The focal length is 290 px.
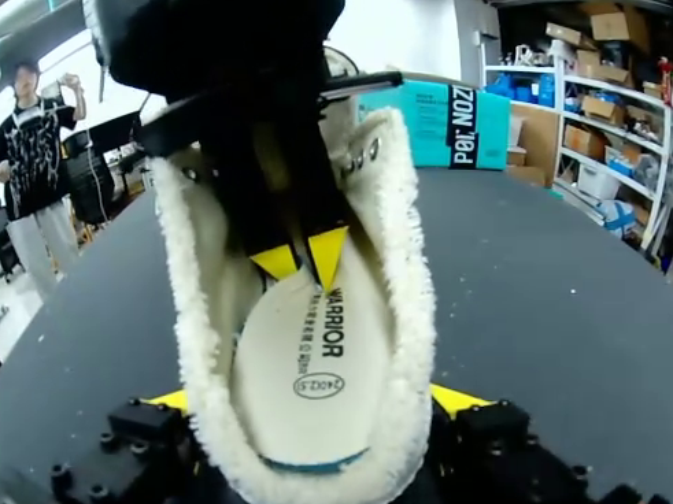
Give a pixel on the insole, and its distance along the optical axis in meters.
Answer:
(318, 355), 0.095 meters

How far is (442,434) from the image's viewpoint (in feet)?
0.231

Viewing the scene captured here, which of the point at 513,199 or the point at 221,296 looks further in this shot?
the point at 513,199

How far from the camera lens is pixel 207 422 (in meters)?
0.056

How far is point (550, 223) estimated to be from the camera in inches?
10.30

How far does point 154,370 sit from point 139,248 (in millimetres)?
185

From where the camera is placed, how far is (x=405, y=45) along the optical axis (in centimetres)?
289.4

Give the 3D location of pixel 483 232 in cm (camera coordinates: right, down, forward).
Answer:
(13.5, -2.0, 24.0)

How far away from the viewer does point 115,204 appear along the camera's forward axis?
6.429 ft

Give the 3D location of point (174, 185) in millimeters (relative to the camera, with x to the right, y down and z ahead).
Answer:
(-62, -27, 97)

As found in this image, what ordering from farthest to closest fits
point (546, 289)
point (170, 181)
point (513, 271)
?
point (513, 271) > point (546, 289) > point (170, 181)

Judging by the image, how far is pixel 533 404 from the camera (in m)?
0.093

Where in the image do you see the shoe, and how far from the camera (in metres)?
[407, 285], 0.083 metres

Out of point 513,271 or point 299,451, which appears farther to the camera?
point 513,271

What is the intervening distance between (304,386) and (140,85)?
12.1 cm

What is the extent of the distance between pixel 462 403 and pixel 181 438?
0.086 meters

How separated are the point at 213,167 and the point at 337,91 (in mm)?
63

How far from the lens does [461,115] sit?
40.8 centimetres

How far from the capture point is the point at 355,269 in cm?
13.3
